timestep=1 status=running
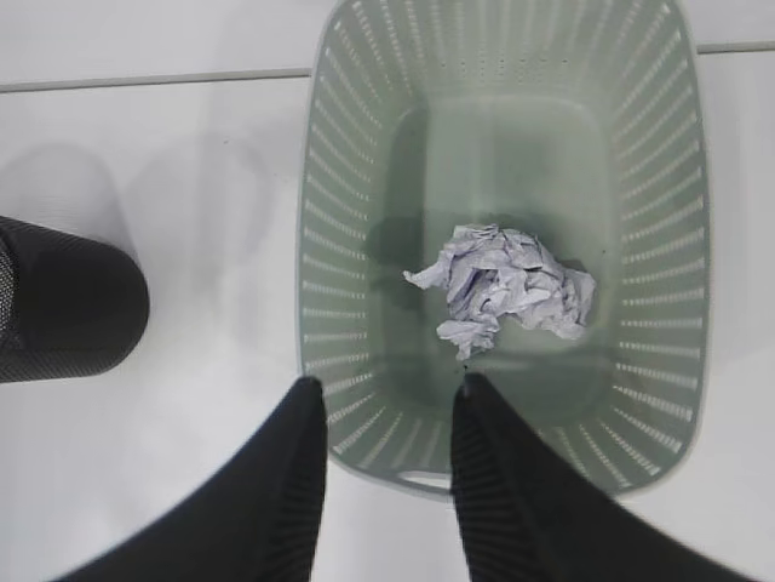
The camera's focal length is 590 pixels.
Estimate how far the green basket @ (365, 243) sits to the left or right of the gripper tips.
Left: 7 mm

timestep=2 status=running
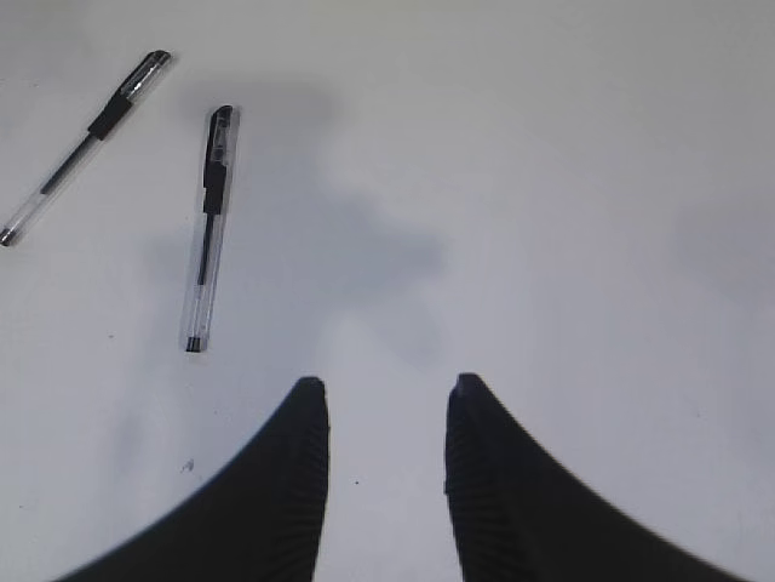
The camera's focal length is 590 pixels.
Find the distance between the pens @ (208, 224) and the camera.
357 mm

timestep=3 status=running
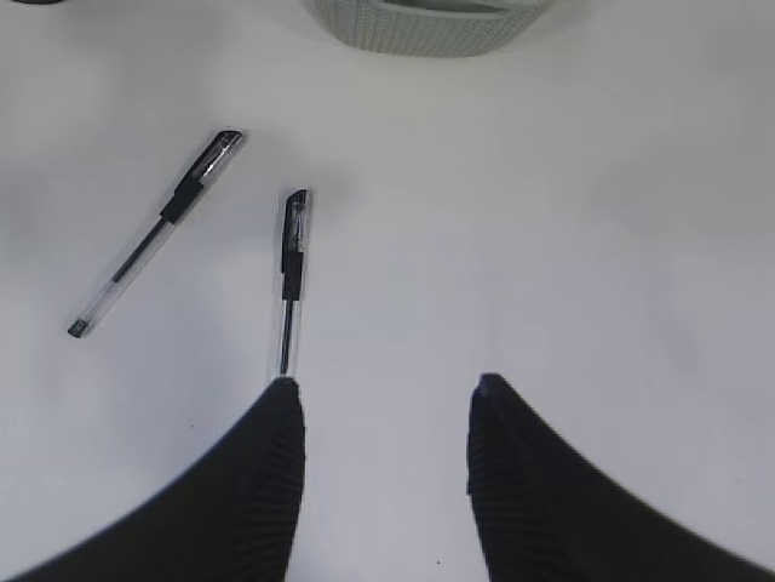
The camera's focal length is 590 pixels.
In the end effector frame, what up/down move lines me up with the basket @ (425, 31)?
Up: 56 mm

